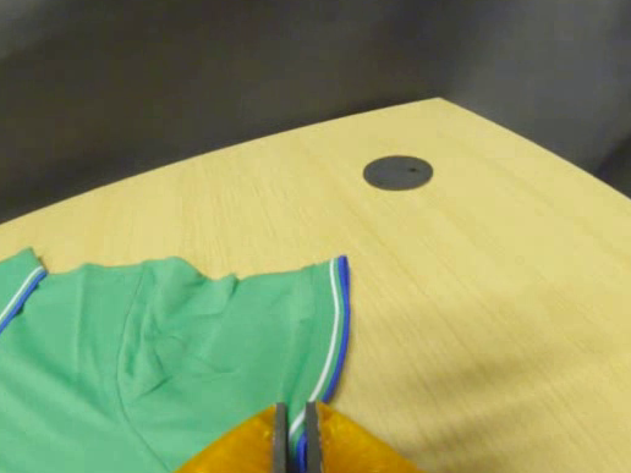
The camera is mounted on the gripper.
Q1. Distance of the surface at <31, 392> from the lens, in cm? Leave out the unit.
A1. 15.7

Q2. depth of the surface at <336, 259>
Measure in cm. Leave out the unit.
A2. 21.7

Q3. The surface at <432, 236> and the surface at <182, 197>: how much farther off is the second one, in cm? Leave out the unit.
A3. 8.0

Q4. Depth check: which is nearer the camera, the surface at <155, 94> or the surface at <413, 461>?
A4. surface at <413, 461>

